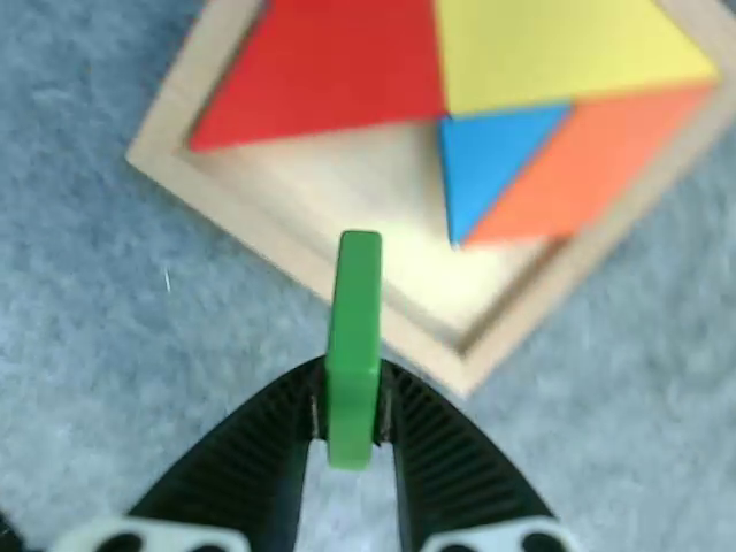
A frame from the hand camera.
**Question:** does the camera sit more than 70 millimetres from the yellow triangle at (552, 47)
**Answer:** yep

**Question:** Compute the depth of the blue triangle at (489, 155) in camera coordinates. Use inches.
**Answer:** From where the picture was taken, the blue triangle at (489, 155) is about 5.3 inches away.

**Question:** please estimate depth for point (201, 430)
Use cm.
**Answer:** The depth of point (201, 430) is 17.9 centimetres.

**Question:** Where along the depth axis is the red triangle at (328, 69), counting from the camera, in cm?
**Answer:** In camera coordinates, the red triangle at (328, 69) has a depth of 12.8 centimetres.

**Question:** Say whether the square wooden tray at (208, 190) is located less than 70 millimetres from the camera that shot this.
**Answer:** nope

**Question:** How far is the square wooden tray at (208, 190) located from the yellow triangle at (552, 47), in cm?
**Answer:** The distance from the square wooden tray at (208, 190) to the yellow triangle at (552, 47) is 9.6 centimetres.

